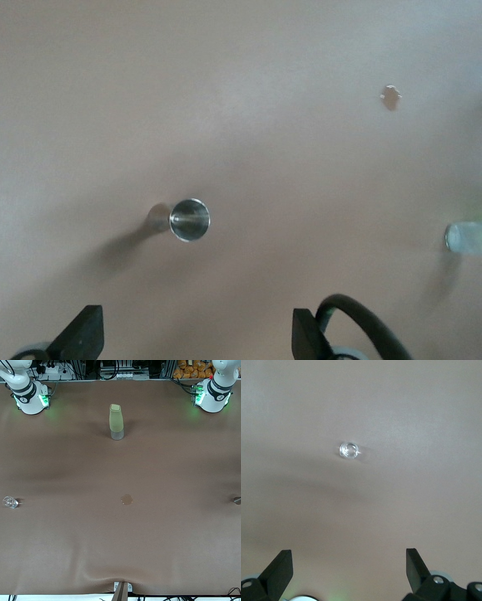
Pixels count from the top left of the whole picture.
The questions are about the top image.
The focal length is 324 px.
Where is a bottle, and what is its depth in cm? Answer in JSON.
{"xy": [462, 236], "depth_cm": 72.4}
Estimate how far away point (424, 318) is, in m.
0.719
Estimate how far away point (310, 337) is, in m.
0.123
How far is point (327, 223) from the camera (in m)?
0.601
